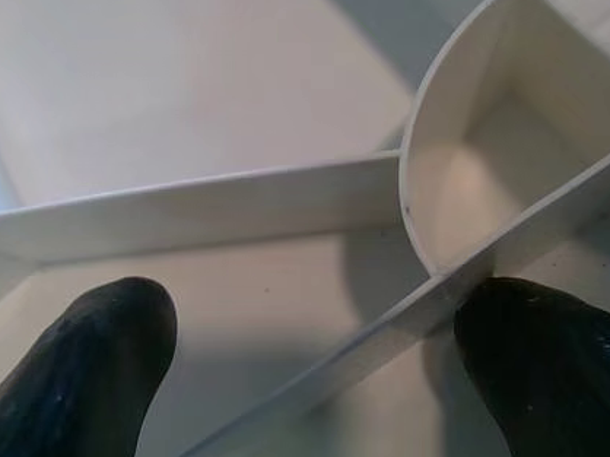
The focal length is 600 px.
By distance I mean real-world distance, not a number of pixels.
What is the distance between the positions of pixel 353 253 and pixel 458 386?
0.102 feet

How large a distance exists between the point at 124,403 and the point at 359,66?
0.082 m

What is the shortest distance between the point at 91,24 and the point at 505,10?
110 mm

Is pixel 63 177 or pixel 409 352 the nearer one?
pixel 409 352

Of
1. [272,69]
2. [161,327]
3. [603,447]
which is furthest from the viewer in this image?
[272,69]

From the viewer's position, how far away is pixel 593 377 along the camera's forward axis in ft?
0.224

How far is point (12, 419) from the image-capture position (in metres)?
0.059

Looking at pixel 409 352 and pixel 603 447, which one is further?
pixel 409 352

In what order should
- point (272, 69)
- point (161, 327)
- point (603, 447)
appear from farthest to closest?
point (272, 69) > point (161, 327) > point (603, 447)

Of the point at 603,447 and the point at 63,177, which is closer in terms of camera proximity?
the point at 603,447

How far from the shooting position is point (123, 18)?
6.02 inches

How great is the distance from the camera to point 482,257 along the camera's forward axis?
92mm

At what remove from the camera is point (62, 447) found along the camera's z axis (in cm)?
5.9

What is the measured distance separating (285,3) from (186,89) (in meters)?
0.030

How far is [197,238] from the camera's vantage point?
0.411 ft

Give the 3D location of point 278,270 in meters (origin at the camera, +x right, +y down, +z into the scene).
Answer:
(-0.005, 0.008, 0.118)

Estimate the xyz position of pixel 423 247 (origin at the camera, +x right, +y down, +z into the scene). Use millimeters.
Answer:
(18, 3, 91)

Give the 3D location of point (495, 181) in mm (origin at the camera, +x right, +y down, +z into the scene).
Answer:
(35, -8, 111)

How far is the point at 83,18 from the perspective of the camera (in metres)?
0.158

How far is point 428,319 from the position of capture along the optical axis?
3.92 inches

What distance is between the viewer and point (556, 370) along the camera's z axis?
0.074 meters

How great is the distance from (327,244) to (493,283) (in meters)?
0.035

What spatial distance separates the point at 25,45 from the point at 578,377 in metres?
0.158
